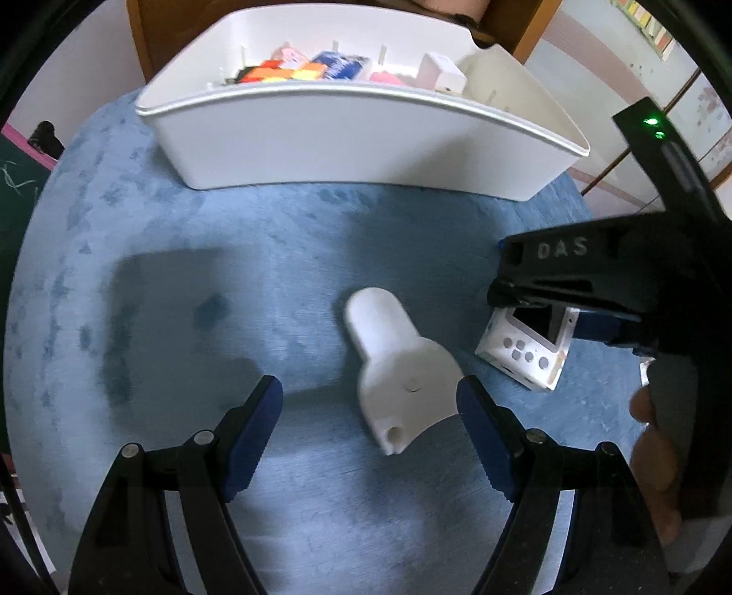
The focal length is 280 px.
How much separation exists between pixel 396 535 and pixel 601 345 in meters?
0.217

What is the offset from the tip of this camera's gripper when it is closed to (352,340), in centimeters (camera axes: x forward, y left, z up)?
(1.9, 0.7, 1.7)

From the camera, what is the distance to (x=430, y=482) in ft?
0.430

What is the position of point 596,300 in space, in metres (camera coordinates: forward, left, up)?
(0.070, -0.076, 0.002)

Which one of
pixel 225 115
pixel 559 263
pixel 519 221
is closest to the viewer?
pixel 559 263

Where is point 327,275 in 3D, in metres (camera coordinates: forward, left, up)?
(0.158, 0.022, 0.018)

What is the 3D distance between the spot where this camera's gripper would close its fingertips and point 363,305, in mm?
36

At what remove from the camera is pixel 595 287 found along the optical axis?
0.061m

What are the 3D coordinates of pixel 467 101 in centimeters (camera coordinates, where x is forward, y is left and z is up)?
(11.0, -5.2, 10.5)

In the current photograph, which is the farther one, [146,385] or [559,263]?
[146,385]

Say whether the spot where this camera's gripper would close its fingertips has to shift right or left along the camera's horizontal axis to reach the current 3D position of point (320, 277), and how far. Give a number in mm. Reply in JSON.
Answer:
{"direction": "left", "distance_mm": 26}

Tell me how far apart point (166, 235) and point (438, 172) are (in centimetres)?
18.8

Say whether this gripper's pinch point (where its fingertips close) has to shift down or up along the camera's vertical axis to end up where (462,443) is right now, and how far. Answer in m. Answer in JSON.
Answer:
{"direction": "down", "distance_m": 0.043}

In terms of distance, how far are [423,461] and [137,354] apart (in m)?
0.176

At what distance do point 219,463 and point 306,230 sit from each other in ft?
0.446

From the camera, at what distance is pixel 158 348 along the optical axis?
0.128 metres

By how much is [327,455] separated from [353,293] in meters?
0.089

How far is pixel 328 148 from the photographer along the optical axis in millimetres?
145

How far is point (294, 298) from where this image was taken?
151mm

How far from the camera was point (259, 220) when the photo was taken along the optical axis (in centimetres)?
16.1

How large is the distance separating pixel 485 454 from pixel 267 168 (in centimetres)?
18.5

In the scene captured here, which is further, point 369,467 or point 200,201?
point 200,201

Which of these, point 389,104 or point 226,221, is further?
point 226,221

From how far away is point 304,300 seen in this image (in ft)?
0.496

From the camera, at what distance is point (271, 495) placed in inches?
4.57

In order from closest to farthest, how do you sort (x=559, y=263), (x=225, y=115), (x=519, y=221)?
(x=559, y=263)
(x=225, y=115)
(x=519, y=221)

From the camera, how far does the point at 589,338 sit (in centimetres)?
13.4
